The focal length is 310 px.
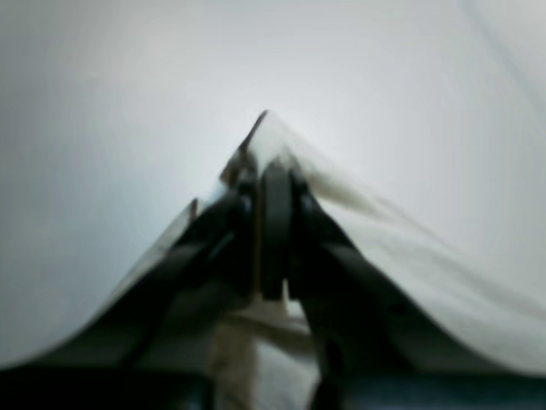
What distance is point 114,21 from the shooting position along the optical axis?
7.10 inches

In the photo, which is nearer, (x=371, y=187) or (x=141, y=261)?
(x=141, y=261)

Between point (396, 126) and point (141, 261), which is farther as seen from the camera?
point (396, 126)

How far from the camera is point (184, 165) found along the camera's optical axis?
16.1cm

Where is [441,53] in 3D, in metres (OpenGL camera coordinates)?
(0.130, 0.117, -0.243)

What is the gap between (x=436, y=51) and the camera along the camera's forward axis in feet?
0.793

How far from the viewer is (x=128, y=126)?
0.526 ft

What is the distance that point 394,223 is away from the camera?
7.12 inches

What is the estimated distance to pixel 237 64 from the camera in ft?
0.628

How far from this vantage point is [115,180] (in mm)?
149

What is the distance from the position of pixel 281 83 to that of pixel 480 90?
0.160m

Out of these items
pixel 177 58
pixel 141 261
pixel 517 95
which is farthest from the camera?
pixel 517 95

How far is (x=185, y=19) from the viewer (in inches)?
7.62

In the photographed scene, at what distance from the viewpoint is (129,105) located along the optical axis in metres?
0.165

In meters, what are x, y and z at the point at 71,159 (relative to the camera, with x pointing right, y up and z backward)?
(-0.098, 0.022, -0.147)

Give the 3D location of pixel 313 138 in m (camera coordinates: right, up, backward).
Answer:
(0.024, 0.040, -0.186)

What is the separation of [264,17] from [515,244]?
0.723ft

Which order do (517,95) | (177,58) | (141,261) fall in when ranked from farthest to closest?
(517,95) > (177,58) > (141,261)

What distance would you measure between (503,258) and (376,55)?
159mm

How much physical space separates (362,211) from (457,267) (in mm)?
66

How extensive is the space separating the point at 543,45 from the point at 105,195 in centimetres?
37.9
